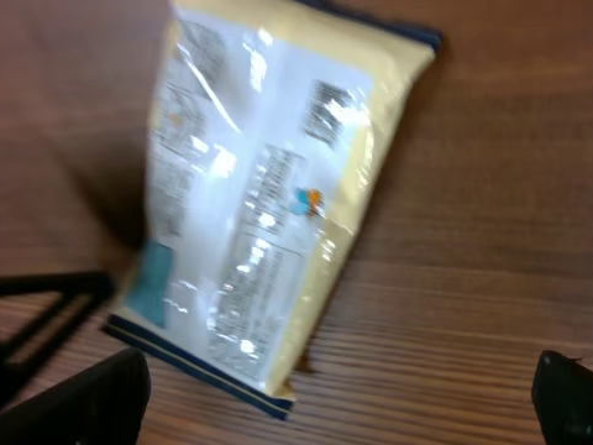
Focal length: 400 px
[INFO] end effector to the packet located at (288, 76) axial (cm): 13.1
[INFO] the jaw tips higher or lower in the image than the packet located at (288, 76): lower
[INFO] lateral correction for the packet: left
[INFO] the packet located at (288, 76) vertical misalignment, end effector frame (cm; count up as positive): 5.5
